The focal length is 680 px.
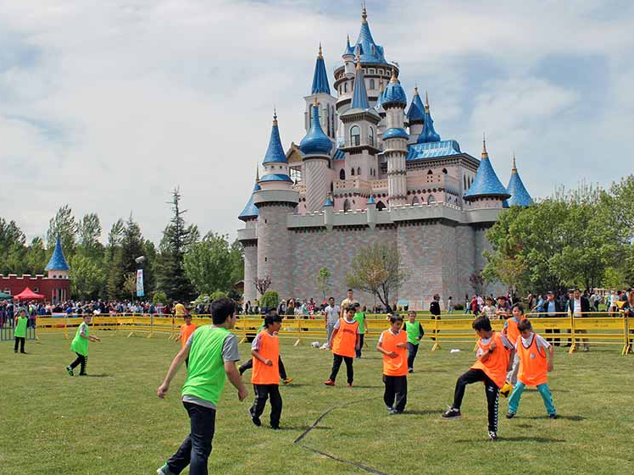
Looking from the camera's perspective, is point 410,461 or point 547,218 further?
point 547,218

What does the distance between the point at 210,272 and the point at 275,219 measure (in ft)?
50.2

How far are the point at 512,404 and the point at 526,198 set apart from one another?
4860 centimetres

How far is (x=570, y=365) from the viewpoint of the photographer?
15520mm

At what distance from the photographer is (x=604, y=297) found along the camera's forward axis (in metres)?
48.9

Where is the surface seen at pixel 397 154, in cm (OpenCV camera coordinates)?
(692, -711, 5774)

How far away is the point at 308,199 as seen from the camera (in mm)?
60152

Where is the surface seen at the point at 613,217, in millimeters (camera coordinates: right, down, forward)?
(18467, -1272, 42247)

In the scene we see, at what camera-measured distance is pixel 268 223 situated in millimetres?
56177

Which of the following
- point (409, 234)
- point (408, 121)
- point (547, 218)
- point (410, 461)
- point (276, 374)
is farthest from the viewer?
point (408, 121)

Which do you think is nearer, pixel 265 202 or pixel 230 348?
pixel 230 348

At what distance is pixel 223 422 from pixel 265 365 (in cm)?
103

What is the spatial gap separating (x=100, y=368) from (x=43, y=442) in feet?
28.0

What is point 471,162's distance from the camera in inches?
2490

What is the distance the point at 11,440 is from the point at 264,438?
3004 mm

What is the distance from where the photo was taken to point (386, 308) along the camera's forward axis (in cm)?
5067

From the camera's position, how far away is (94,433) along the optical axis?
848 centimetres

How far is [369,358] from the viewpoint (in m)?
18.4

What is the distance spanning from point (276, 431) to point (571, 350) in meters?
12.6

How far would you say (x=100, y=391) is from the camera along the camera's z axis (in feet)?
39.7

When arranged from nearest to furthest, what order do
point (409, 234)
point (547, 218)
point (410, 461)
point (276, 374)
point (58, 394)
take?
point (410, 461) < point (276, 374) < point (58, 394) < point (547, 218) < point (409, 234)

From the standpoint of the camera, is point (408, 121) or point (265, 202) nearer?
point (265, 202)

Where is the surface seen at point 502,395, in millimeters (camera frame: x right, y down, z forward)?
(2991, 2559, 10959)
